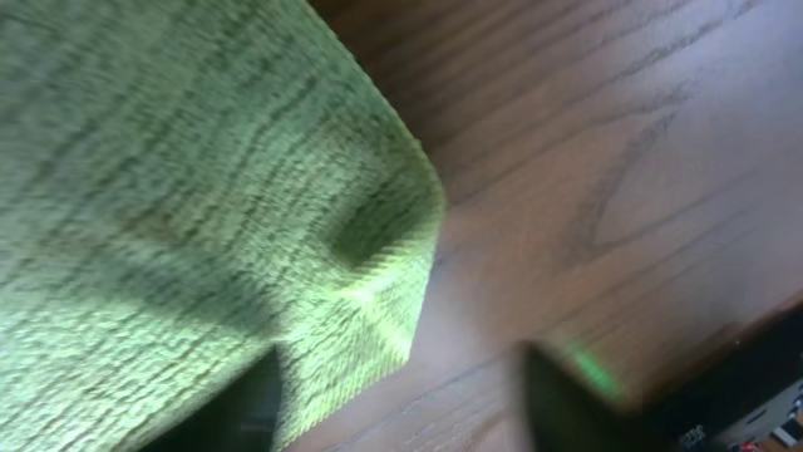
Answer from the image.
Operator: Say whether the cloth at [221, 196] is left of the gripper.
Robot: Yes.
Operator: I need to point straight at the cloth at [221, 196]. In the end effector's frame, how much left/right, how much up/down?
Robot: Left by 3.6 cm / up by 4.2 cm.
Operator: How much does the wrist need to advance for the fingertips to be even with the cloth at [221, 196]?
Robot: Approx. 0.6 cm.
